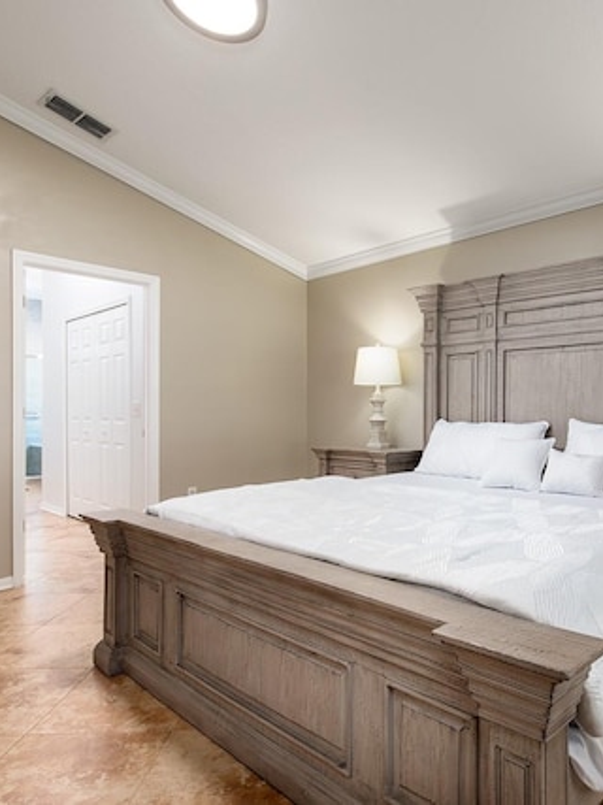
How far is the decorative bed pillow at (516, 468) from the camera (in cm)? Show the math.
Opposite edges: (480, 484), (553, 439)
Physical span ≈ 45.2 cm
Apparent span = √((553 - 480)² + (484 - 439)²) = 86 px
Focal length ≈ 590 px
Depth = focal length · physical span / apparent span = 590 · 45.2 / 86 = 310.1 cm
